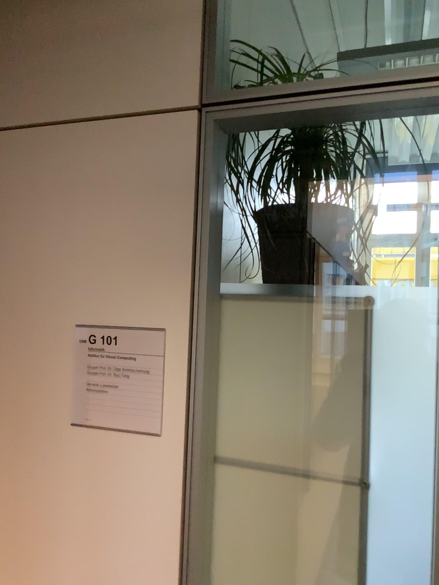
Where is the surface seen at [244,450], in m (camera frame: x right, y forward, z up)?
(0.05, 1.02, -0.35)

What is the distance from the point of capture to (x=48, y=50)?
1124mm

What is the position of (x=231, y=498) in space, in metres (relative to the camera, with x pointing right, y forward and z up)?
(0.03, 1.03, -0.45)

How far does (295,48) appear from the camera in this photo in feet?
6.00

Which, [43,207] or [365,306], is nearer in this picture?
[365,306]

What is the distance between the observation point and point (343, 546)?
0.94m

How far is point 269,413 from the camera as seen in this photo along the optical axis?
1.01 metres

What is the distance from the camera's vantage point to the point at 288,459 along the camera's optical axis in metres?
0.99

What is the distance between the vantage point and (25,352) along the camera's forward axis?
110 cm

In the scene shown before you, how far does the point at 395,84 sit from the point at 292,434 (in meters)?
0.70

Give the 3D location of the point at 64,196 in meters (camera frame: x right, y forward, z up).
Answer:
(-0.35, 1.09, 0.20)

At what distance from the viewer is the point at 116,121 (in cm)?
105

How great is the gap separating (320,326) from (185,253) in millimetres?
310

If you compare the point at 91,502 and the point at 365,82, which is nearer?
the point at 365,82

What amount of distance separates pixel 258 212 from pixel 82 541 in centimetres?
85

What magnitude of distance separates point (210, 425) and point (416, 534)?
1.43ft

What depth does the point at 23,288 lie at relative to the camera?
112 centimetres

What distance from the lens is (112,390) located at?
1.01m

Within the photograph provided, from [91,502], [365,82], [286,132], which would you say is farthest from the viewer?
[286,132]

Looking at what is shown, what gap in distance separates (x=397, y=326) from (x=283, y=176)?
48cm

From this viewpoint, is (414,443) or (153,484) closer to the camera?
(414,443)

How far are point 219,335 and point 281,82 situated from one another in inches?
21.8

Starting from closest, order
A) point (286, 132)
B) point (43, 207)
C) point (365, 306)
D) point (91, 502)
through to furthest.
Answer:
1. point (365, 306)
2. point (91, 502)
3. point (43, 207)
4. point (286, 132)
